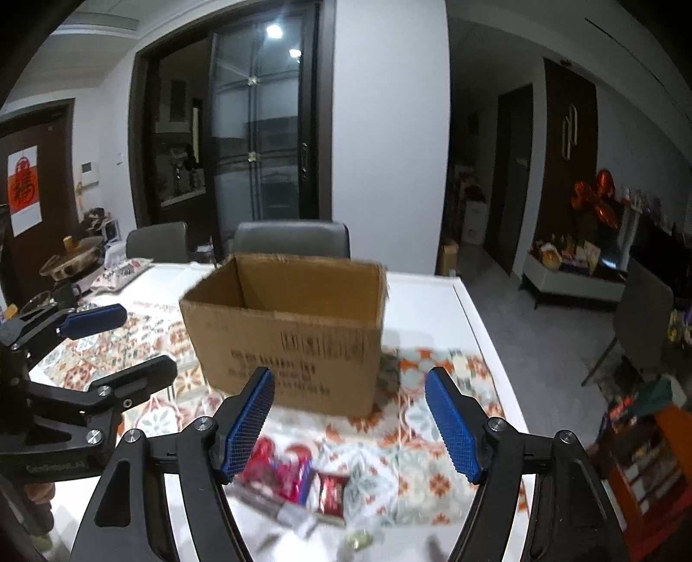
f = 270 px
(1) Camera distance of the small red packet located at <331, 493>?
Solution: 20.7 cm.
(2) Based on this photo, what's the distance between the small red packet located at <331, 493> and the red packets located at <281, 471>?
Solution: 5.3 cm.
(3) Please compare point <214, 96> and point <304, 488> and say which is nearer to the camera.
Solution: Point <304, 488>.
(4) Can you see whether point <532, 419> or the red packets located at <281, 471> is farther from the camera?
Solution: Point <532, 419>.
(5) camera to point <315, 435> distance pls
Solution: 28.6 cm.
